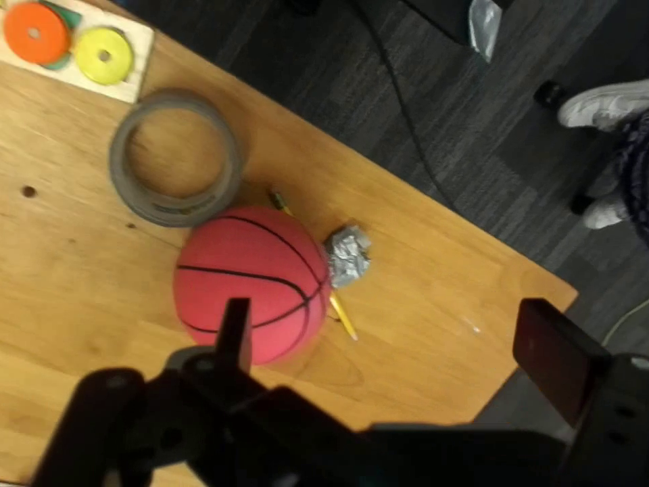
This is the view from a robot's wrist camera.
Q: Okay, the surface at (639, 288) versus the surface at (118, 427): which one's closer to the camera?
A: The closer one is the surface at (118, 427).
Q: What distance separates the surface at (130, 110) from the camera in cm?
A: It's 35.9 centimeters away.
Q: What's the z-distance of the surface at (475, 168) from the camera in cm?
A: Roughly 148.2 centimeters from the viewpoint.
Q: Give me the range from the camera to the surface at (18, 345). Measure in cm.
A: The camera is 40.8 centimeters from the surface at (18, 345).
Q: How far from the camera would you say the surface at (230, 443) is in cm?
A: Depth: 9.7 centimeters.
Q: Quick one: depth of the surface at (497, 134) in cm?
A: 145.5 centimeters from the camera.
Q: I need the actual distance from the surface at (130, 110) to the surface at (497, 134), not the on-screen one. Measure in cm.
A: About 128.6 centimeters apart.
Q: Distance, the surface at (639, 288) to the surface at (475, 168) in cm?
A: Roughly 85.1 centimeters.
